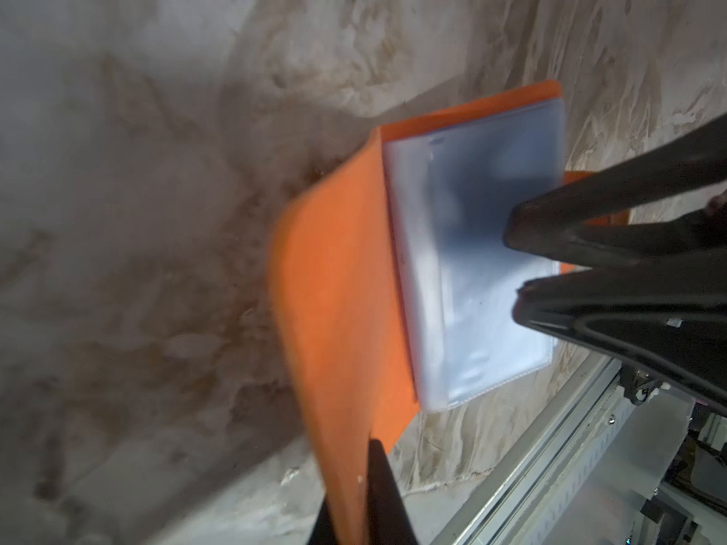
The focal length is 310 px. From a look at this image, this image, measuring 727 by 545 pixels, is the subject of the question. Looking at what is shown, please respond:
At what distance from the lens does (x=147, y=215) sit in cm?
6.8

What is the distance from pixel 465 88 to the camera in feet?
0.367

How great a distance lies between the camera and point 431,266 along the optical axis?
101 mm

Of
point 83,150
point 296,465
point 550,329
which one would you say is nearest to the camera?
point 83,150

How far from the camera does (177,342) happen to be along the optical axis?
7.6 cm

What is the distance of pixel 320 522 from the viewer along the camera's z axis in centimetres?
6.2

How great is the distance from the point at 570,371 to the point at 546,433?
47mm

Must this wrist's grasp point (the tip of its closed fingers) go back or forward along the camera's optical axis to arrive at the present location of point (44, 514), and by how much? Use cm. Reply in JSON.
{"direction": "back", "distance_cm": 2.4}

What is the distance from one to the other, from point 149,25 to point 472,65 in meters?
0.097

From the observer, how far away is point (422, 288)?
102 mm

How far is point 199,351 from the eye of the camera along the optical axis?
3.13 inches

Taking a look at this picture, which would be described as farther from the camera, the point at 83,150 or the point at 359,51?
the point at 359,51

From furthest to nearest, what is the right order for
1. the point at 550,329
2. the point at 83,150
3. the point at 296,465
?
the point at 296,465 > the point at 550,329 > the point at 83,150

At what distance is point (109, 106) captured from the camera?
2.43 inches

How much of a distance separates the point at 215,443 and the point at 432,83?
125 millimetres

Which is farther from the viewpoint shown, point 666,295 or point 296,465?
point 296,465

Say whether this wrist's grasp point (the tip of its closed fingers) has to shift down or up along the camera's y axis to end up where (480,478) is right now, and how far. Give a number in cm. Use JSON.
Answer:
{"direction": "down", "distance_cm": 6.1}

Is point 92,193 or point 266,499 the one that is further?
point 266,499

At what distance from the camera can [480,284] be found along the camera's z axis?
10.7 cm

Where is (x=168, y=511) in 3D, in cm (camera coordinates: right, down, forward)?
(-5.5, 6.3, 8.3)

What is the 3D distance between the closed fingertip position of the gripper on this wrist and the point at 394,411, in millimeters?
24

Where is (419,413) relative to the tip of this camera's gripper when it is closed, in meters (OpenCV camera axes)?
(0.027, 0.005, 0.044)

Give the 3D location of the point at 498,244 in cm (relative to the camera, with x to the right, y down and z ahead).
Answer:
(4.6, -0.9, 10.6)

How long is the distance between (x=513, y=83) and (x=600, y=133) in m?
0.085

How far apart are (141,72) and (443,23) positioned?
0.289 ft

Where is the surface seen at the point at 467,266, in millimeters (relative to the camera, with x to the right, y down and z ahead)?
(35, -1, 104)

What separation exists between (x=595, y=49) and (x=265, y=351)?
19.5cm
